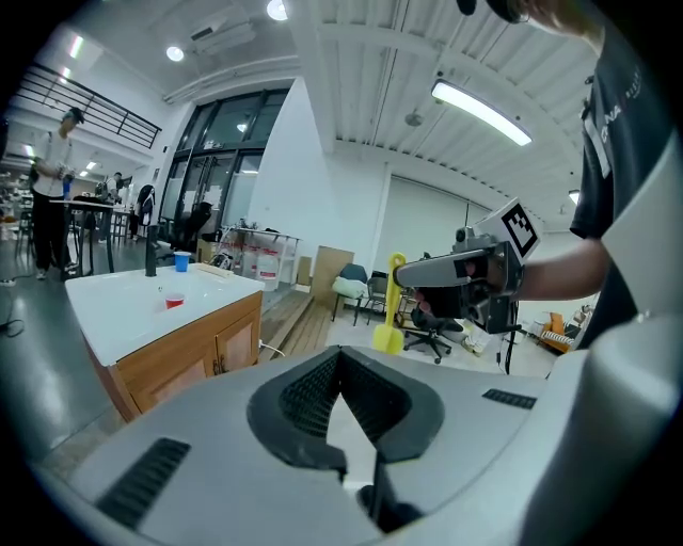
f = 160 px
is point 324,289 closer than 7m to the camera
(Y/N) -> Y.
Determine the distance from point 244,287 to point 347,183. Round it. Answer in a sentence. -> The vector from point 244,287 to point 347,183 has a length of 2.6m.
I'm trying to figure out if point 287,300 or point 471,241 is closer to the camera. Which? Answer in a sentence. -> Between point 287,300 and point 471,241, the lens is nearest to point 471,241.
